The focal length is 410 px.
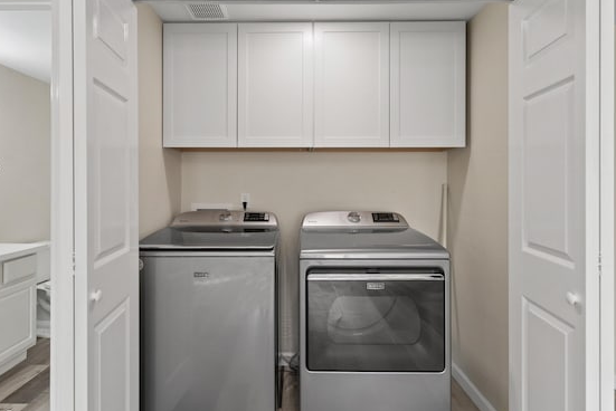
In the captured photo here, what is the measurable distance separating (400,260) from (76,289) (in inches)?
54.8

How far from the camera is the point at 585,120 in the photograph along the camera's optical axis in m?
1.20

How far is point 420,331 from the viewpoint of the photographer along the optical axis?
6.60 feet

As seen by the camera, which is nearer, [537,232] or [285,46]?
[537,232]

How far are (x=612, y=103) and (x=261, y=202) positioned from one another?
2074mm

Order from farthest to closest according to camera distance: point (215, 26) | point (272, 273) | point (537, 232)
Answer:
point (215, 26) → point (272, 273) → point (537, 232)

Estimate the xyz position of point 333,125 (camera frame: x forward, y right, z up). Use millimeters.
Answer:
(2576, 158, 497)

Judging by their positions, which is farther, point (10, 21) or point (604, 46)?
point (10, 21)

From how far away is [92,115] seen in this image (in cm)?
120

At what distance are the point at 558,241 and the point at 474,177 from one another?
3.90 ft

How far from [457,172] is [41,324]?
2.45m

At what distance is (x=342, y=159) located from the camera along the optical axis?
2899mm

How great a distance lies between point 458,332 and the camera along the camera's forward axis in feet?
9.07

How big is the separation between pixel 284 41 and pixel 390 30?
2.17 ft

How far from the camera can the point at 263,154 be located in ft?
9.43

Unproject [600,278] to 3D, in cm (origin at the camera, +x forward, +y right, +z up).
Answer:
(121, 83, -21)

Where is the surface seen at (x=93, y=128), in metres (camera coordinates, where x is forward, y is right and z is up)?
(1.21, -0.64, 0.23)

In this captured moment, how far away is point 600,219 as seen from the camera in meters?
1.21

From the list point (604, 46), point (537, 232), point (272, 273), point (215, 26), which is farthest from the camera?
point (215, 26)

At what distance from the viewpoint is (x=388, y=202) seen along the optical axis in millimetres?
2915

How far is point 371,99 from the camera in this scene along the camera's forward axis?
2587 millimetres

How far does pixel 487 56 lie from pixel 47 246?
7.86ft

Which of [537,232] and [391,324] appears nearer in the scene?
[537,232]
